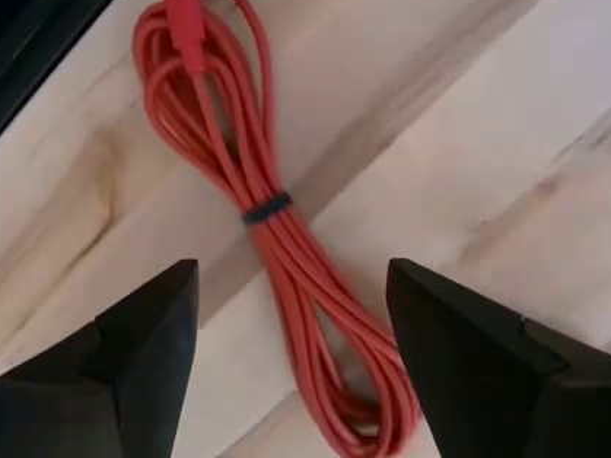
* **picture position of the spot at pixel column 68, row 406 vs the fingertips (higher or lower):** Lower
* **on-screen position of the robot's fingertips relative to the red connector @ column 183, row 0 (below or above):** Below
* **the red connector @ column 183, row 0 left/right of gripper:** Left
